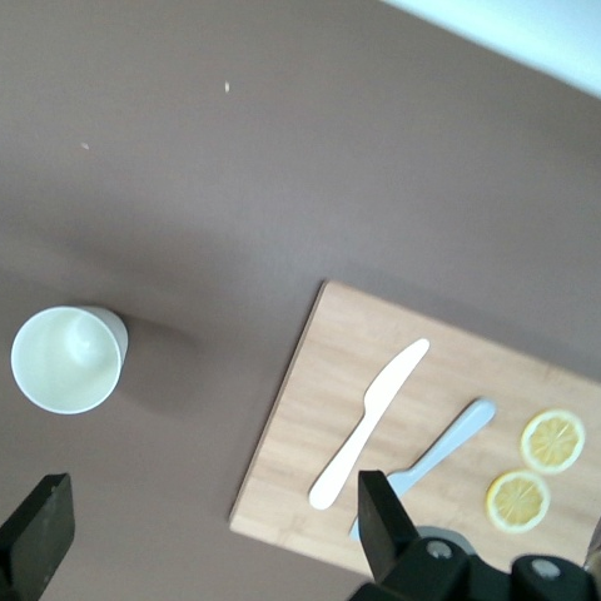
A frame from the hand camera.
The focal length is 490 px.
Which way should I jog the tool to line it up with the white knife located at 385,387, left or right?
From what I can see, right.
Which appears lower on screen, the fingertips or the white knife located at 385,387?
In the 2D image, the fingertips appear lower than the white knife located at 385,387.
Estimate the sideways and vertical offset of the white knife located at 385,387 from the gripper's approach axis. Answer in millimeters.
It's 132 mm right and 43 mm down in the gripper's frame.
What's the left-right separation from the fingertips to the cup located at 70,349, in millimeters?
My estimate is 136 mm left.
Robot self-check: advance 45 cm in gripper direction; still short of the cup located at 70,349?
No
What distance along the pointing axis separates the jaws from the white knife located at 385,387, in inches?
Roughly 9.8 in ahead of the tips.
